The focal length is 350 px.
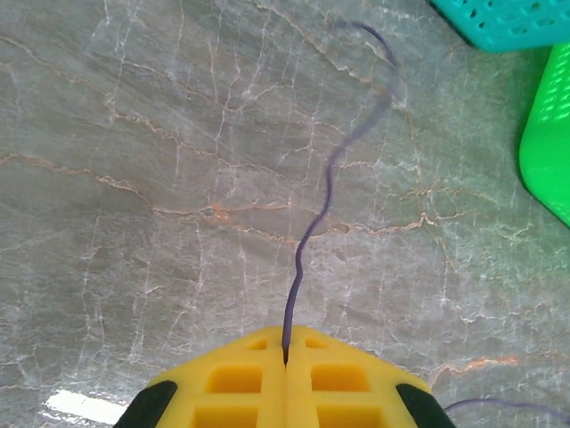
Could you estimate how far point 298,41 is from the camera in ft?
0.563

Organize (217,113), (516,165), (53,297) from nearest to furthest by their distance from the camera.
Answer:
1. (53,297)
2. (217,113)
3. (516,165)

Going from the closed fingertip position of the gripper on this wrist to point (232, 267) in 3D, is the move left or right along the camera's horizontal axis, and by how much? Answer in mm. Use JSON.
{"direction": "left", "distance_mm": 23}

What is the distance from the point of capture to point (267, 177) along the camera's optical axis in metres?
0.164

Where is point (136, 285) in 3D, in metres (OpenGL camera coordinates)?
(-0.058, -0.028, -0.140)

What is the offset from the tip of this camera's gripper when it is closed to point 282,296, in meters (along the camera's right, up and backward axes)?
(0.000, -0.004, -0.074)

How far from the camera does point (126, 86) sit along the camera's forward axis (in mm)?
138

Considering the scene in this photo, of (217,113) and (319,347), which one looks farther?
(217,113)

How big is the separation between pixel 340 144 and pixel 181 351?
0.124m

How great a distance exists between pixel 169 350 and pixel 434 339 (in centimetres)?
15.5

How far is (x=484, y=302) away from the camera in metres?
0.230

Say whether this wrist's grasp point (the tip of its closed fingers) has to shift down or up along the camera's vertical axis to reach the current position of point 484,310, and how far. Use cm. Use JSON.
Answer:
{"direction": "down", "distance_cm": 2.9}

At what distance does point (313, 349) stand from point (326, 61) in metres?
0.149

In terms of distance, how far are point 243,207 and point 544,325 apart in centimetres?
25.2

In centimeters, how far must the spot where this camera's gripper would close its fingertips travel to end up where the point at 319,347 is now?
1.7

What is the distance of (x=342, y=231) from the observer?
0.597ft

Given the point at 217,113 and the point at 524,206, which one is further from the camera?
the point at 524,206

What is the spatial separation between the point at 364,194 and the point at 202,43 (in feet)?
0.355

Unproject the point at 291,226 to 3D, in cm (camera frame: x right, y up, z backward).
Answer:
(0.5, -0.6, -16.9)

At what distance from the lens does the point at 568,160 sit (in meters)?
0.206

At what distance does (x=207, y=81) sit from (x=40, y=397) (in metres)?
0.138

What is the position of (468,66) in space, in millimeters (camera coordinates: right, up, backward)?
(122, 96, -225)

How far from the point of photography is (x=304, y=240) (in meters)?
0.172

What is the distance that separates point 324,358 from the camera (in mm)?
73

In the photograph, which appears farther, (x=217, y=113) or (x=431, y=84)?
(x=431, y=84)

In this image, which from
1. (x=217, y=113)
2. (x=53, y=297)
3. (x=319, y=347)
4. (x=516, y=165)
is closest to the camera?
(x=319, y=347)

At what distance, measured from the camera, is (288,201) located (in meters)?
0.169
